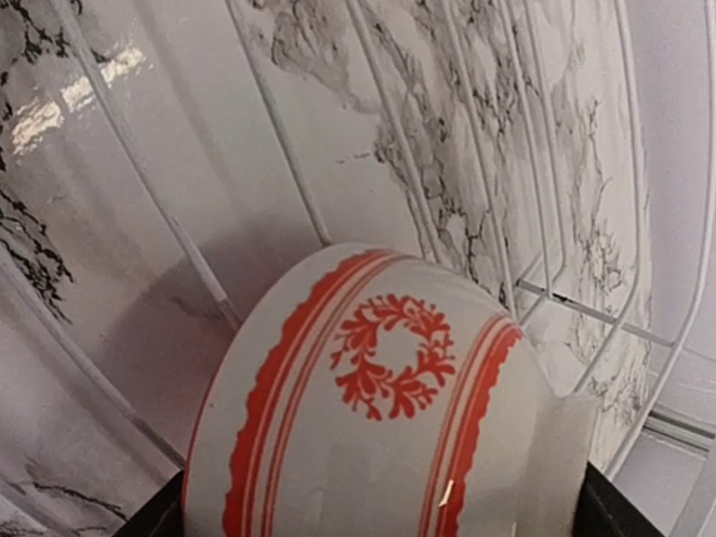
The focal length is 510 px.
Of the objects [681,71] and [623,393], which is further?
[623,393]

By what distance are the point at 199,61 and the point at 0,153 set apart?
1.97 inches

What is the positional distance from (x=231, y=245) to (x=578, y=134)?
194 mm

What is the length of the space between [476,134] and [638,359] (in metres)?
0.357

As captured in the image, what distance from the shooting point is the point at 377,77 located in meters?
0.145

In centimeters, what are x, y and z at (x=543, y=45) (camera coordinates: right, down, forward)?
(8.2, -9.8, 20.0)

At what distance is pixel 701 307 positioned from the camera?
40.4 cm

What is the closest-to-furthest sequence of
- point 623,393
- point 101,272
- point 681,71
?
point 101,272
point 681,71
point 623,393

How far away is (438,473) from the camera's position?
7.7 centimetres

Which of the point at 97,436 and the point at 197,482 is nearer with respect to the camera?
the point at 197,482

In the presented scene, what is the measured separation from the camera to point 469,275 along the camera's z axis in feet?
0.654

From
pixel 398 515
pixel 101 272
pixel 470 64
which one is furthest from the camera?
pixel 470 64

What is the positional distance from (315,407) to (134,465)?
0.073 m

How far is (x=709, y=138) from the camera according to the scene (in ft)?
0.971

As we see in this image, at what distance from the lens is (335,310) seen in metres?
0.090

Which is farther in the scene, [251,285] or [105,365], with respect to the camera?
[251,285]

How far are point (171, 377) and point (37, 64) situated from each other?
3.21 inches

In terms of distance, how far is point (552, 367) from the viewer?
28.0 centimetres

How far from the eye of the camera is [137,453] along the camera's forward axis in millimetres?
122

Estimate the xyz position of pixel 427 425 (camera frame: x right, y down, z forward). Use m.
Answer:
(0.011, 0.026, 0.080)

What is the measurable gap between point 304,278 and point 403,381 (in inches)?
1.10

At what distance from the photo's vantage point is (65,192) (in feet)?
0.316

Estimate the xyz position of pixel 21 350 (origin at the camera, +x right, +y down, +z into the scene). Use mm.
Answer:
(-75, 19, 96)
